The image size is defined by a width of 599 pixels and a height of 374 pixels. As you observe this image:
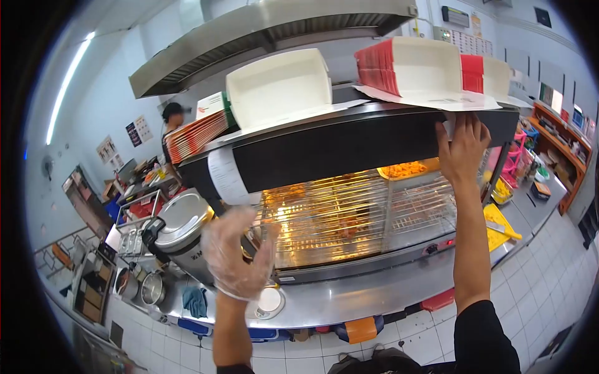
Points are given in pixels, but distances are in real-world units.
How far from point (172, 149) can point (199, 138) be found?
6.9cm

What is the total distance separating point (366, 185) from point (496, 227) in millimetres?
809

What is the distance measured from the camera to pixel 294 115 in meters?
0.330

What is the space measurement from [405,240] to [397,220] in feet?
0.424

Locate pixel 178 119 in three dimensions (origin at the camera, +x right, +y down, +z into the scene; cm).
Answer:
(-139.1, -64.7, 140.8)

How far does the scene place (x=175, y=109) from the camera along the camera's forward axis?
4.267 feet

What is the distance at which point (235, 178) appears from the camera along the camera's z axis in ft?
1.066

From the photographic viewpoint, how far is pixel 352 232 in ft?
2.335

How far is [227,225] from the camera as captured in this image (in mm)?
196

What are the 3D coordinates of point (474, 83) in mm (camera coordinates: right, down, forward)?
(432, -288, 347)

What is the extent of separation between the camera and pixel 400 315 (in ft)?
3.500

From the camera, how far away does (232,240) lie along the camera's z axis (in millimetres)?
198

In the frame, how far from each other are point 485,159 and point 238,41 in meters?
2.203

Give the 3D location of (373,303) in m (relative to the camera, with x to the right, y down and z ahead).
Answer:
(0.225, 0.500, 0.681)

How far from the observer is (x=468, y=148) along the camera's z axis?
26.0 cm

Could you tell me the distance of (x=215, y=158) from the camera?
1.044 ft
